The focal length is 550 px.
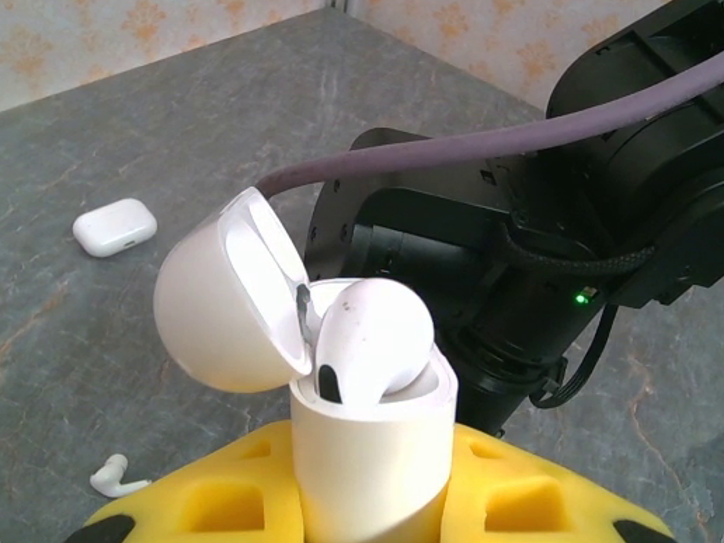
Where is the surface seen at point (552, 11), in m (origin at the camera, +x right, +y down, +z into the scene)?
(0.246, -0.335, 0.696)

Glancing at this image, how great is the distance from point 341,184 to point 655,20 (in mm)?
125

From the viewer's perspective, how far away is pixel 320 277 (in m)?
0.210

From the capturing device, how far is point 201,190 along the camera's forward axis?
1.668 feet

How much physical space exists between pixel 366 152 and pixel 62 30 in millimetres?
561

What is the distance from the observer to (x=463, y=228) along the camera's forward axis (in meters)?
0.188

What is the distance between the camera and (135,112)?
576 mm

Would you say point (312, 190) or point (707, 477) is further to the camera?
point (312, 190)

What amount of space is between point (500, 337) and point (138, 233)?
1.056 ft

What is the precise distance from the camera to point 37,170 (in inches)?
19.45

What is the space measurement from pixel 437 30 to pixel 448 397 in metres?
0.841

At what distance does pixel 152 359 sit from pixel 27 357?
80 mm

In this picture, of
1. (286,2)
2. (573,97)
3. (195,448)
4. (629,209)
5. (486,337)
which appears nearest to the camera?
(629,209)

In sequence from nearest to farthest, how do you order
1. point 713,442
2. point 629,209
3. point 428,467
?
point 428,467 → point 629,209 → point 713,442

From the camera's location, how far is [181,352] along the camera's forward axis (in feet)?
0.205

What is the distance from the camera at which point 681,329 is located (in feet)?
1.583

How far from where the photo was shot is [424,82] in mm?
717

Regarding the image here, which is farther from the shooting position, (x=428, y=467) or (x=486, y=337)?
(x=486, y=337)

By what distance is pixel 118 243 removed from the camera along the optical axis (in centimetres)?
43.2

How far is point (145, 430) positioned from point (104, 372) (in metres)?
0.053

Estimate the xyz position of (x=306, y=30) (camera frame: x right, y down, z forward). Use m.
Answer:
(-0.079, -0.343, 0.771)

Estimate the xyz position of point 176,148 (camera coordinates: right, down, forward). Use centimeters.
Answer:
(-18.5, -12.3, 54.5)

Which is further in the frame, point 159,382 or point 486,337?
point 159,382
